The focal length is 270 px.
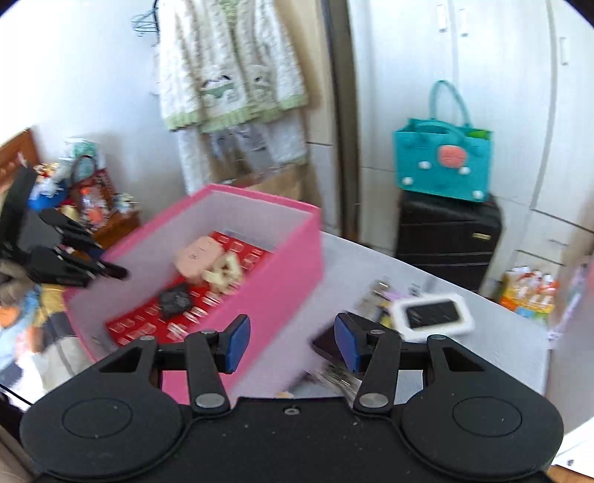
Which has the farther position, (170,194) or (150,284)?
(170,194)

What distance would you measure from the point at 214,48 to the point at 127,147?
0.775 metres

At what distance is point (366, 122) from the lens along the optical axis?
898mm

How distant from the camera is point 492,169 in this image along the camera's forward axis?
2.395 feet

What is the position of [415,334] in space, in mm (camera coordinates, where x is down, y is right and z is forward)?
(83, 137, 275)

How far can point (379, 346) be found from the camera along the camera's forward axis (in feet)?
0.275

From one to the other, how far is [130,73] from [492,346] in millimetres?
1670

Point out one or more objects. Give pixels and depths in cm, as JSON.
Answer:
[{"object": "box", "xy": [282, 275], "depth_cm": 28.8}, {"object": "teal bag", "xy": [444, 164], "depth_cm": 66.4}, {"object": "black suitcase", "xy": [447, 242], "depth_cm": 76.6}]

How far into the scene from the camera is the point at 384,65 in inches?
28.63

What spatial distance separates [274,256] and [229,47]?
87.8 cm

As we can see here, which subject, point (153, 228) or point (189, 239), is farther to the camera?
point (189, 239)

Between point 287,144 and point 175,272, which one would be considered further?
point 287,144

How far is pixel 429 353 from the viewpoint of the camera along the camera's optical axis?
0.079 meters

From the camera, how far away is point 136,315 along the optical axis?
34.8 cm

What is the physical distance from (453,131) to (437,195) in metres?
0.214

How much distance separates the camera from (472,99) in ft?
2.071

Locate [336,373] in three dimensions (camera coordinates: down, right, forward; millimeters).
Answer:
(123, 49, 278)

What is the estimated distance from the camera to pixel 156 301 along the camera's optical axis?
0.375 metres
